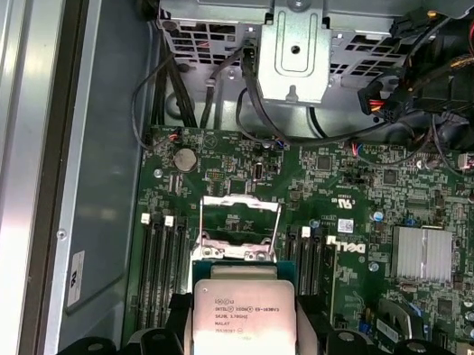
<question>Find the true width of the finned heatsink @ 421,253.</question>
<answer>Around 4.8 cm.</answer>
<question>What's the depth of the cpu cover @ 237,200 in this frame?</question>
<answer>Around 31.7 cm.</answer>
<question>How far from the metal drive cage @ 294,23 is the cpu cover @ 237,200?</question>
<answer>Around 15.2 cm.</answer>
